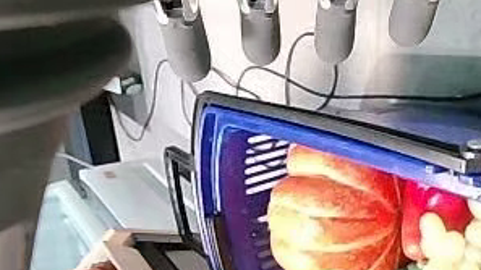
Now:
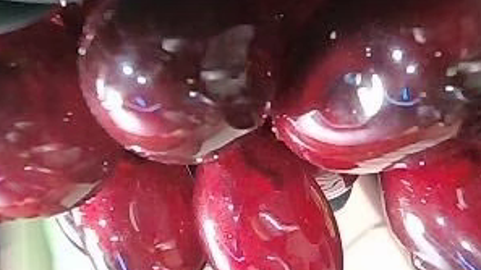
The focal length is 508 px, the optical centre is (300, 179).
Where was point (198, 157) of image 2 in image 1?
out of view
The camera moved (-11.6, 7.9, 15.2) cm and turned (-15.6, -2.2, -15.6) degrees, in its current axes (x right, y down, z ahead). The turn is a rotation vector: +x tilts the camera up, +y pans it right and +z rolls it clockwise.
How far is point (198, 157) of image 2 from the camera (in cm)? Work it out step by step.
In image 1: out of view, so can't triangulate
Depth ≈ 7.1 cm
